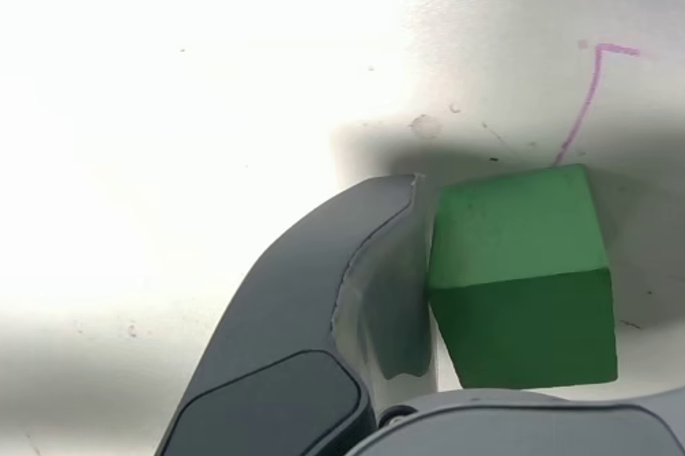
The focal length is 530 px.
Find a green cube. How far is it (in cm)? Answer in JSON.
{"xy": [520, 293], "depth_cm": 11.3}
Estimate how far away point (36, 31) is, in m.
0.13
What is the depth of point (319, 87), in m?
0.13
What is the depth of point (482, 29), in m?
0.12
